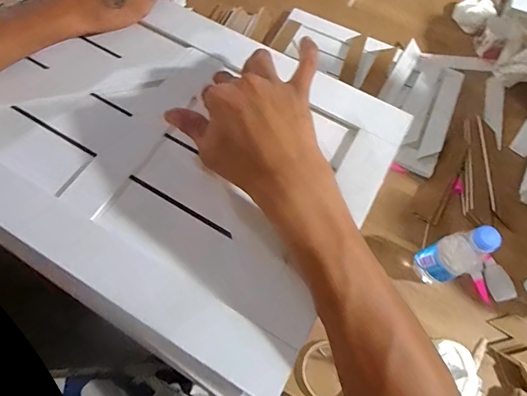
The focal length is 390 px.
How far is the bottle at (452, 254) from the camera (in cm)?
60.3
